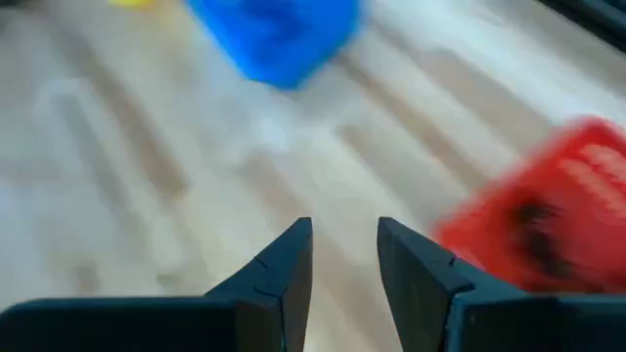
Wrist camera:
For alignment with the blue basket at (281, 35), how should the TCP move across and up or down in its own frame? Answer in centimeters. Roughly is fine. Left: 5 cm, up: 7 cm.
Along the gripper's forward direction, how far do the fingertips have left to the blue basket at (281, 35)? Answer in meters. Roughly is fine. 0.24 m.
